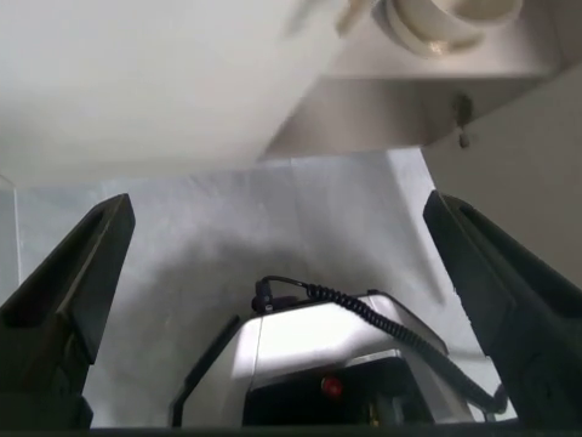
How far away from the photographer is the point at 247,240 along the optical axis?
2.597 feet

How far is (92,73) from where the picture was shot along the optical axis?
10.98 inches

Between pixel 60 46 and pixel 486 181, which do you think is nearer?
pixel 60 46

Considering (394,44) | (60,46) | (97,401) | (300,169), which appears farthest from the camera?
(300,169)

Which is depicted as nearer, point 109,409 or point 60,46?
point 60,46

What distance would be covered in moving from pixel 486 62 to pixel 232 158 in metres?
0.363

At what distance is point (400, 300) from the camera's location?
888 mm

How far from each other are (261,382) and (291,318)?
0.342ft

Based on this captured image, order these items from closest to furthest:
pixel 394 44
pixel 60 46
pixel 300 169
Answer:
pixel 60 46, pixel 394 44, pixel 300 169

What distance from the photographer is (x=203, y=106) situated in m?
0.377

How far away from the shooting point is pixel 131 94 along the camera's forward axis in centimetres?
32.2

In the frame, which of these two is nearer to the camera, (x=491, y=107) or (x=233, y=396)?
(x=233, y=396)

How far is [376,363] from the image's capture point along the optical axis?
607 mm

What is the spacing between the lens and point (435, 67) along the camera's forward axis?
0.505 m

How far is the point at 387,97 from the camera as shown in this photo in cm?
81.2

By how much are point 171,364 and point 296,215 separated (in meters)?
0.380

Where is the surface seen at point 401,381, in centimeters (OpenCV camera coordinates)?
(16.2, 24.1, 60.2)

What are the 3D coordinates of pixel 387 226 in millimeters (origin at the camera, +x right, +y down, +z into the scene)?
(209, 17, 906)

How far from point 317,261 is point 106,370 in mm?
452

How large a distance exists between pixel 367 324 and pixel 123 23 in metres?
0.499

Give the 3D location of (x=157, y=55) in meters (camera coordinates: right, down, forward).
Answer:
(-0.096, -0.117, 0.276)

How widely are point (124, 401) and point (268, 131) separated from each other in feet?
1.756

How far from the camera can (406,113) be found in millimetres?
822
